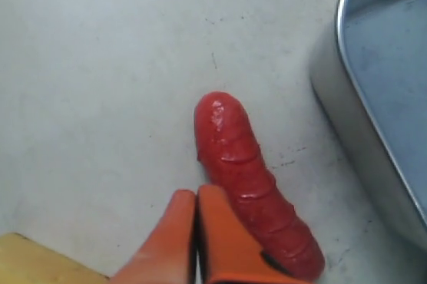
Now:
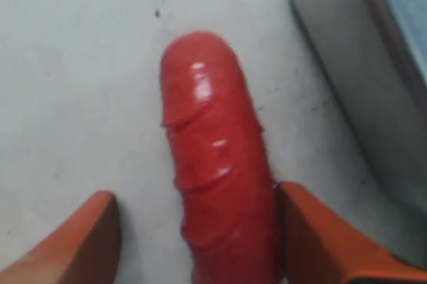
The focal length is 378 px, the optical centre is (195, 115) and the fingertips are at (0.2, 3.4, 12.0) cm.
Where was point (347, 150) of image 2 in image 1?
[356, 195]
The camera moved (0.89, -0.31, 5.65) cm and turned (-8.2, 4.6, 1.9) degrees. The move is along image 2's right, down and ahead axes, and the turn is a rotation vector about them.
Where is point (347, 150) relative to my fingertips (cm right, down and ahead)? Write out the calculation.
In image 1: (356, 195)
Lens distortion: small
With the camera's turn undone = (356, 195) rotated by (8.2, -4.6, -1.9) degrees = (320, 134)
Disparity in x = 320 - 347 = -27 px
Pixels from centre = 320 - 195 = 125 px
Depth = (focal length · move right - pixels from centre · move ahead) / disparity = (378 · 0.89 - 125 · 5.65) / (-27) = (336.42 - 706.25) / (-27) = -369.83 / (-27) = 13.7 cm
Right of the camera = (x - centre x) · depth / focal length = (347 - 195) · 13.7 / 378 = 5.5 cm
Down from the camera = (y - centre y) · depth / focal length = (150 - 115) · 13.7 / 378 = 1.3 cm
From the fingertips = (right, down, depth) - fingertips = (5.5, 1.3, 13.7) - (0.2, 3.4, 12.0) = (5.3, -2.1, 1.7) cm
Between the fingers? no
